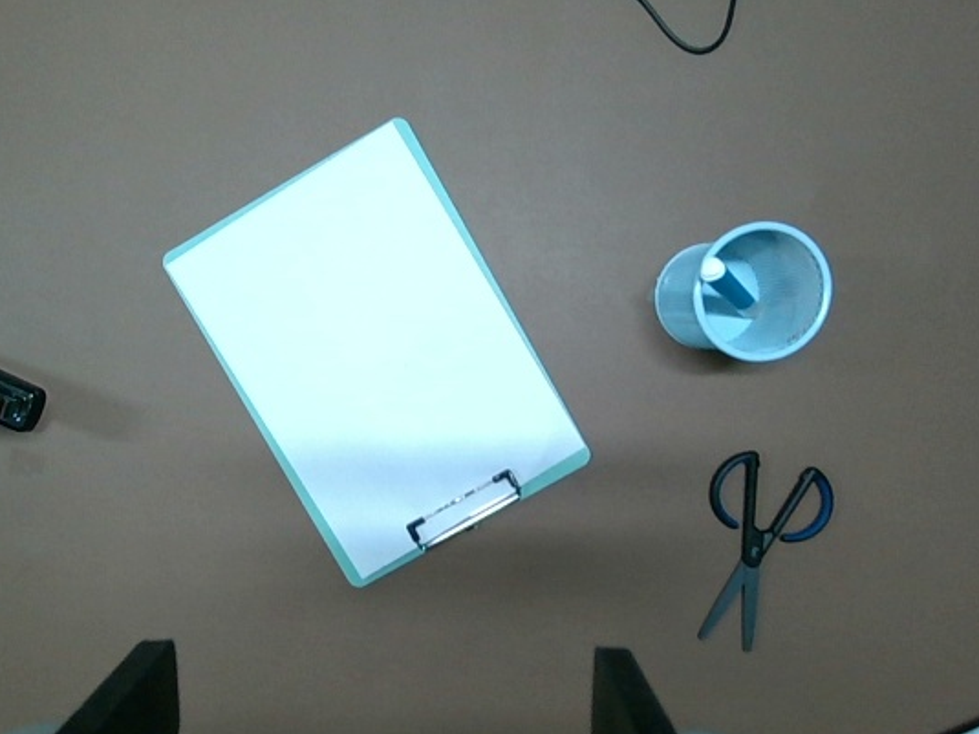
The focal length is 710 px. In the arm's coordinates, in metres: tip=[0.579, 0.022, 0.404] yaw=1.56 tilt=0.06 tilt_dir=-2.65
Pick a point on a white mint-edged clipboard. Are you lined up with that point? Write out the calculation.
White mint-edged clipboard: at (354, 315)
Spot straight below the gripper: (435, 450)
Error right in the picture ≈ -0.063 m
Error up in the picture ≈ 0.107 m
Picture right, in the arm's axes = (cos(yaw), sin(yaw)) = (cos(1.56), sin(1.56)) = (0.011, 1.000)
Picture up, in the arm's axes = (-sin(yaw), cos(yaw)) = (-1.000, 0.011)
Move = error right × picture right + error up × picture up = -0.063 × (0.011, 1.000) + 0.107 × (-1.000, 0.011) = (-0.108, -0.062) m
Goal = tip + move = (0.579, 0.022) + (-0.108, -0.062) = (0.471, -0.040) m
Length of the move = √((-0.108)² + (-0.062)²) = 0.125 m
Lined up (within 0.02 m)? 0.125 ≥ 0.02, so no
